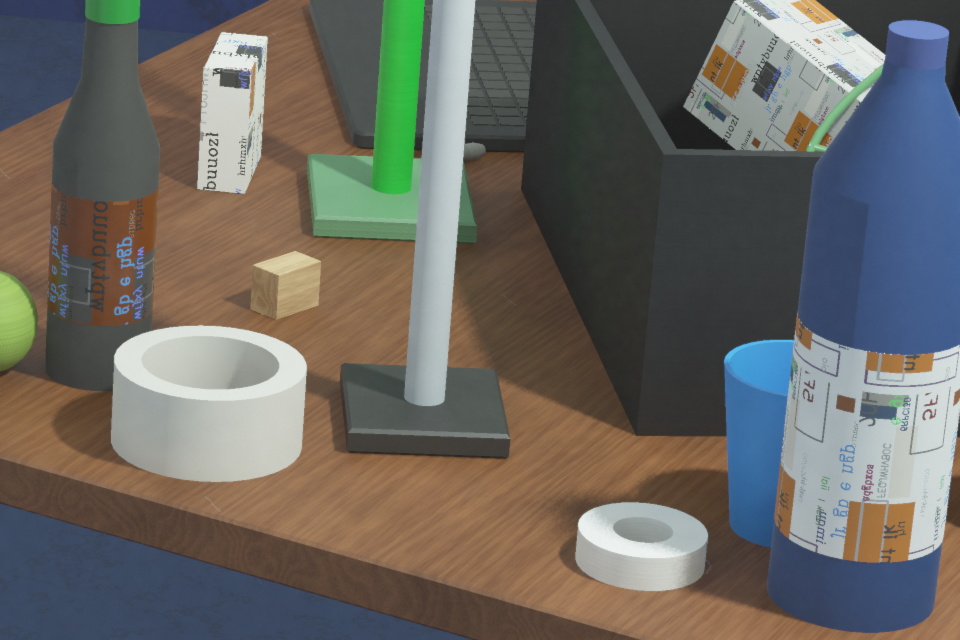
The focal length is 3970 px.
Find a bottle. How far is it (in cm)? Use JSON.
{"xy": [875, 357], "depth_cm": 198.4}
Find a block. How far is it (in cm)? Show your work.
Position in the image: (285, 285)
Opposite edges: (252, 283), (319, 287)
Apparent size = sqrt((319 - 252)^2 + (287 - 283)^2) = 67 px
Real size ≈ 4.2 cm
Distance = focal length * real size / apparent size = 3970 * 4.2 / 67 = 248.9 cm
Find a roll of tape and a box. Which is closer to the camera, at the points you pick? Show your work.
Roll of tape: pixel (208, 403), depth ≈ 213.6 cm
Box: pixel (232, 113), depth ≈ 255.1 cm
Depths: 213.6 < 255.1
Answer: roll of tape
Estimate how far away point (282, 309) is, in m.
2.38
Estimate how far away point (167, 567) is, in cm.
422.8
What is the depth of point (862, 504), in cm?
201.4
